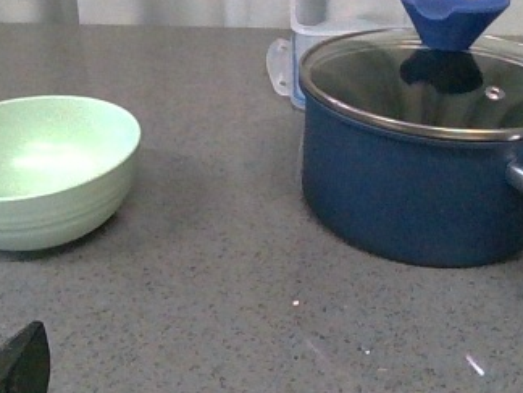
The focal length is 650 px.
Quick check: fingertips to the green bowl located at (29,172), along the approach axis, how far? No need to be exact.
around 32 cm
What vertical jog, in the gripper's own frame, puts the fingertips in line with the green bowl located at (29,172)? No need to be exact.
down 14 cm
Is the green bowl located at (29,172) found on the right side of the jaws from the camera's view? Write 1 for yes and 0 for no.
0
